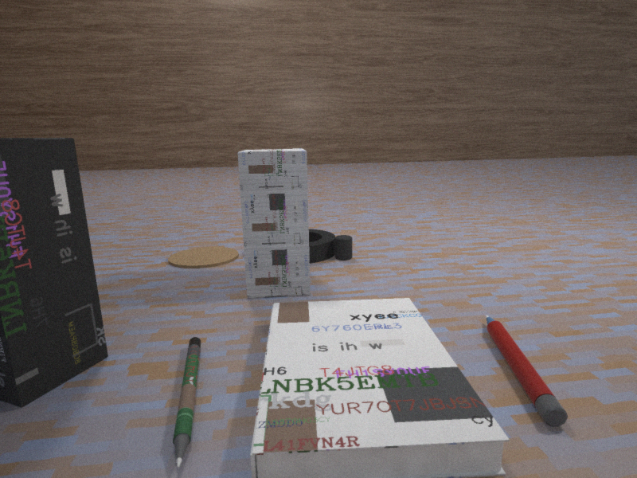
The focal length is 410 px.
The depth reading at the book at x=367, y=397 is 227 mm.
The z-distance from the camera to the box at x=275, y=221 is 410 mm.
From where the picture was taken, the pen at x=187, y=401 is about 246 mm away.
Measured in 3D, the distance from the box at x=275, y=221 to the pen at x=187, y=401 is 204 mm.
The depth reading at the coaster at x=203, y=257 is 567 mm.
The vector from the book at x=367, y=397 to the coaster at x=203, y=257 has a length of 394 mm.
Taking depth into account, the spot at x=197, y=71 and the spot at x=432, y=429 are 2660 mm apart.
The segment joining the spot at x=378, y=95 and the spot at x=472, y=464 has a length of 2701 mm.
